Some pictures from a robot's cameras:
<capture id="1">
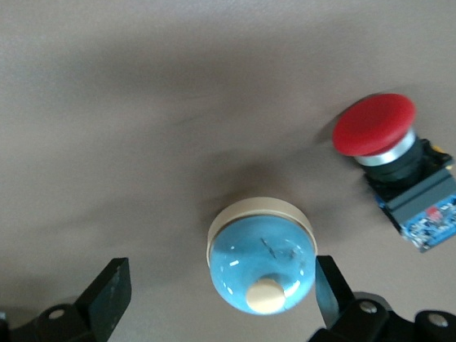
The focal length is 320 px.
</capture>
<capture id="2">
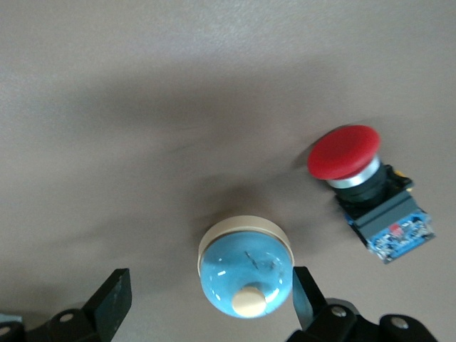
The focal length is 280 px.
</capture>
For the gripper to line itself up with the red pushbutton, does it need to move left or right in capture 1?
right
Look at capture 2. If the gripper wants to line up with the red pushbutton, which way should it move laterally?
right
